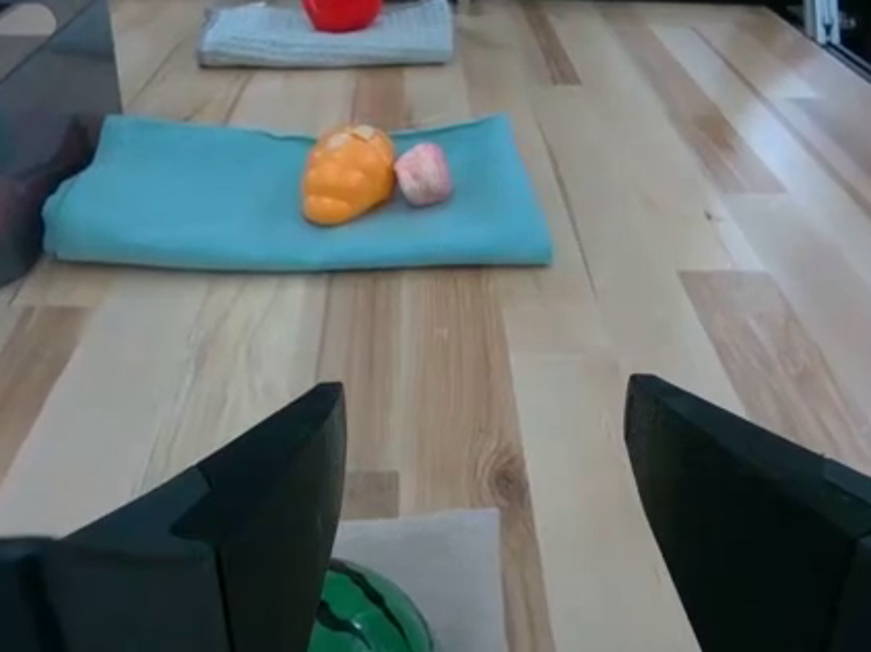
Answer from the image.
### How far away from the fingertips is the orange fruit @ (347, 176) (millimeters)? Just the number.
230

